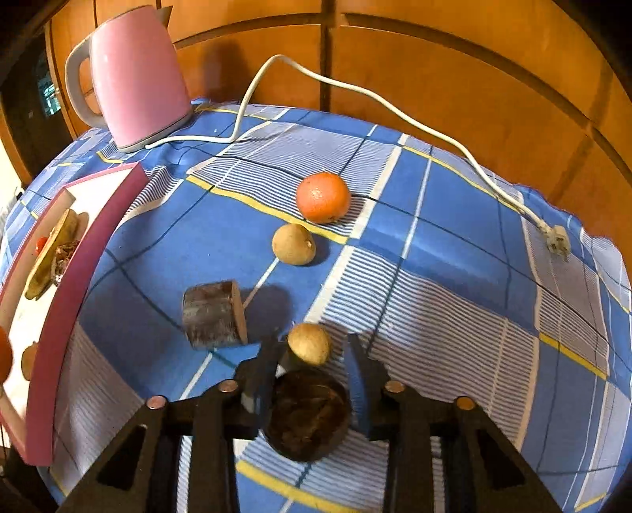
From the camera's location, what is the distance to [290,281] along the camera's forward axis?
0.15 meters

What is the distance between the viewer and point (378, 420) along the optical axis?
0.06 m

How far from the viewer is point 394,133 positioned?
0.25 metres

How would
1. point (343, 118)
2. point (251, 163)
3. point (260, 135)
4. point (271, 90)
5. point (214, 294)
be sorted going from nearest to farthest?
point (214, 294), point (251, 163), point (260, 135), point (343, 118), point (271, 90)

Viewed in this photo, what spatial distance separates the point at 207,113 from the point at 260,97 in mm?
96

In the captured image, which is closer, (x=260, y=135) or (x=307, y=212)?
(x=307, y=212)

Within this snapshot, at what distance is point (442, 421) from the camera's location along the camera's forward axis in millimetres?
60

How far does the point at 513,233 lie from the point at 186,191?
323mm

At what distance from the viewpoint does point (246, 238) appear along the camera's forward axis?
0.555 ft

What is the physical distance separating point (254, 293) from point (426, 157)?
0.752ft

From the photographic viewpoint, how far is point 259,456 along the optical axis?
0.315 feet

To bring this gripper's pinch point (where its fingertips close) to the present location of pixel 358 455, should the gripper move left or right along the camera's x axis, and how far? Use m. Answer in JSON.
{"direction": "right", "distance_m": 0.023}

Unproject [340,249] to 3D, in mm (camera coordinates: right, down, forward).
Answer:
(20, -18, 164)

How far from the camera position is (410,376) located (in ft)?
0.40

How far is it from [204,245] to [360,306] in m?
0.12

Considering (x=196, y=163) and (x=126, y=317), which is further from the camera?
(x=196, y=163)

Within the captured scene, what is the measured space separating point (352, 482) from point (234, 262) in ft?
0.50

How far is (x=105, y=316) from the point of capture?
0.11 m

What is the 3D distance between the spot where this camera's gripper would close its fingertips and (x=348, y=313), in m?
0.03

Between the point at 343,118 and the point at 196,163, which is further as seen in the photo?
the point at 343,118

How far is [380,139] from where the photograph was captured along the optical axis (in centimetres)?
24.2

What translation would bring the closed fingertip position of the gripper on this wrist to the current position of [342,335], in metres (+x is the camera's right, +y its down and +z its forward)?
(0.017, -0.003, 0.005)

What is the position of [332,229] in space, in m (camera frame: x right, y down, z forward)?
(0.016, -0.033, 0.174)

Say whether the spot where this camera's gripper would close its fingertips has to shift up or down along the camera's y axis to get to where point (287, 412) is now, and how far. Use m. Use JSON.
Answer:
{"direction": "down", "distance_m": 0.022}

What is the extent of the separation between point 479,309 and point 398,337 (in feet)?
0.23

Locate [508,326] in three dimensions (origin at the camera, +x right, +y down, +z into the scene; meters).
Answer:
(0.145, 0.038, 0.131)

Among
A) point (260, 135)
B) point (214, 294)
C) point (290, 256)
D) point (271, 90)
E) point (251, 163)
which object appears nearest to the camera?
point (214, 294)
